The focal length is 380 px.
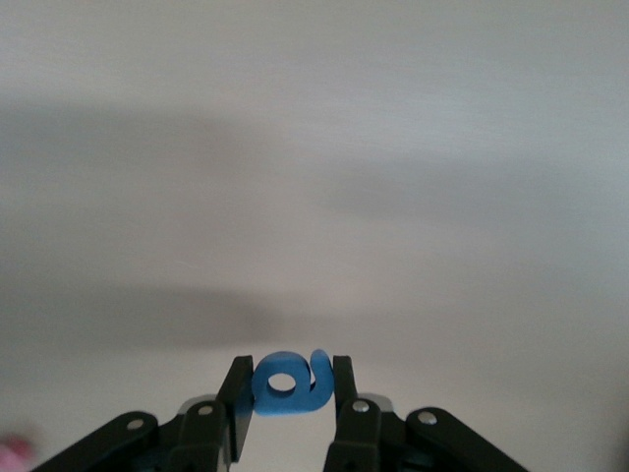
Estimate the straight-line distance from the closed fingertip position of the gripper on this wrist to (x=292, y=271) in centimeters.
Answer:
5.7

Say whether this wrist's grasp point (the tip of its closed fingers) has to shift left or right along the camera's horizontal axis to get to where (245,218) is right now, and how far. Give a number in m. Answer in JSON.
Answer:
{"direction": "left", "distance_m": 0.025}

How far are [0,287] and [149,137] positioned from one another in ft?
0.340

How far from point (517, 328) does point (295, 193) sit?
16.4 cm

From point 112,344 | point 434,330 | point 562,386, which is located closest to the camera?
point 112,344

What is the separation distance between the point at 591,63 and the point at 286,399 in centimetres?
22.6

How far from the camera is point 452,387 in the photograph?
0.241 meters

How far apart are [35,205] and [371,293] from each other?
0.564 feet

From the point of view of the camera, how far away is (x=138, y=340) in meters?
0.200

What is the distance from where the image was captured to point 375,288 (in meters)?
0.213

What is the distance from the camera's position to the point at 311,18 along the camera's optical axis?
17.2 centimetres

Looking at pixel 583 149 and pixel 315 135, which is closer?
pixel 315 135

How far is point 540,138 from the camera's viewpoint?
20.5 cm

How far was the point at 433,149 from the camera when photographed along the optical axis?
0.648ft

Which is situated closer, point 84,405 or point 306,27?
point 306,27

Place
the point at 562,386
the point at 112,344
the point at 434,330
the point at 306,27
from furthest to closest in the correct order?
the point at 562,386 > the point at 434,330 > the point at 112,344 > the point at 306,27

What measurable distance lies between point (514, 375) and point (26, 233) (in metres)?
0.289

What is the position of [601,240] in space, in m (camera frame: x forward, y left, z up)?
(0.229, -0.174, -0.002)

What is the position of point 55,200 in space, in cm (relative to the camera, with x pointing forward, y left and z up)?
(17.5, 12.1, 1.7)

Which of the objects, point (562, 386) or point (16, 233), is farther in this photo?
point (562, 386)

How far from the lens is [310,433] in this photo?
0.233 m

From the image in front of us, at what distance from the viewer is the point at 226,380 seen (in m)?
0.137

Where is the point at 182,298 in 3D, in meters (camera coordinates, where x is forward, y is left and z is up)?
(0.197, 0.070, -0.032)

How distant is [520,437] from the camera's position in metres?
0.262

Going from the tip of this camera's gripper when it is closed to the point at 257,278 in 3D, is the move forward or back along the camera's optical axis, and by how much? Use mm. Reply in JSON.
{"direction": "forward", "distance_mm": 37}

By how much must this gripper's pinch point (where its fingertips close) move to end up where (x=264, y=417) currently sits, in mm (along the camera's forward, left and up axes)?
(60, 20, -47)

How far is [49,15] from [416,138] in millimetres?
171
